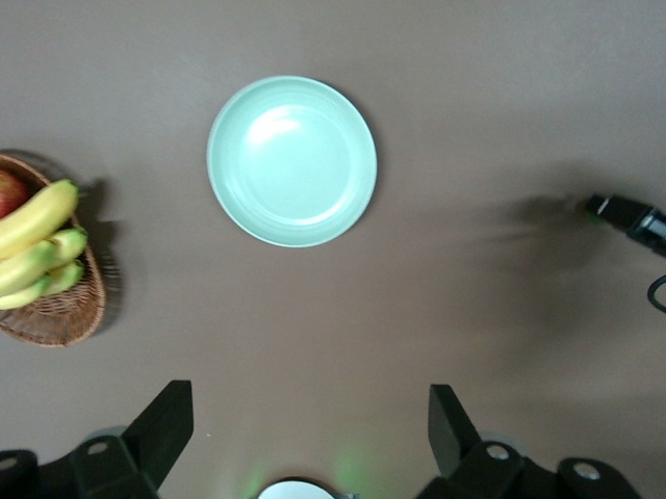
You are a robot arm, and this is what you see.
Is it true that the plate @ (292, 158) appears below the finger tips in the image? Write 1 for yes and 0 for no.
0
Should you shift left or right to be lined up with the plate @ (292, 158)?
Left
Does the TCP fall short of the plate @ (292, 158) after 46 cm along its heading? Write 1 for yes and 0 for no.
0
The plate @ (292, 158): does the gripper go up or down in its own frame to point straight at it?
Up
